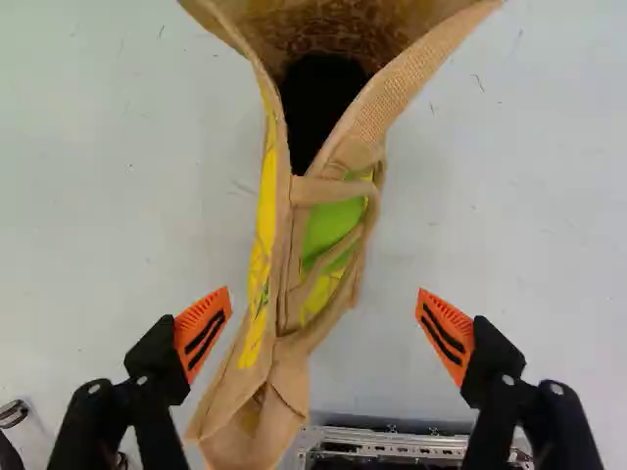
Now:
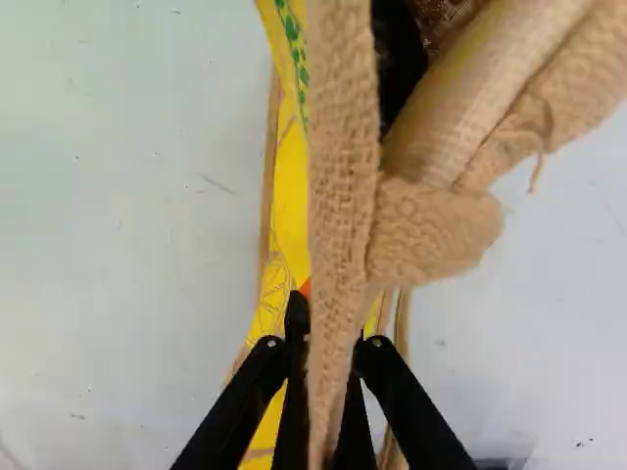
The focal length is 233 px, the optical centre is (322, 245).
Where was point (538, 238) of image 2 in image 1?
[497, 230]
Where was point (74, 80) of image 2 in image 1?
[128, 104]
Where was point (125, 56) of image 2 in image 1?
[171, 87]
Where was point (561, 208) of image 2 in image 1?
[515, 205]
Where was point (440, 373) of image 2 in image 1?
[422, 344]
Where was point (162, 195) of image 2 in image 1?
[196, 195]
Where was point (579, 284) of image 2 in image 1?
[534, 268]
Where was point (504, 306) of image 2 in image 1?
[472, 287]
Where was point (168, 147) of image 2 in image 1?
[203, 158]
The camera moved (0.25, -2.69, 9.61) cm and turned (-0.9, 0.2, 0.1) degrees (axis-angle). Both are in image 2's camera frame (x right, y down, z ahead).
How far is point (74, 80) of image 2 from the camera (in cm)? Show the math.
In image 1: (128, 104)
Lens distortion: too large to triangulate
Depth by eye ≈ 33.7 cm
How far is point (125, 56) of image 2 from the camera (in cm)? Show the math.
In image 1: (171, 87)
Lens distortion: too large to triangulate
Depth by eye ≈ 32.6 cm
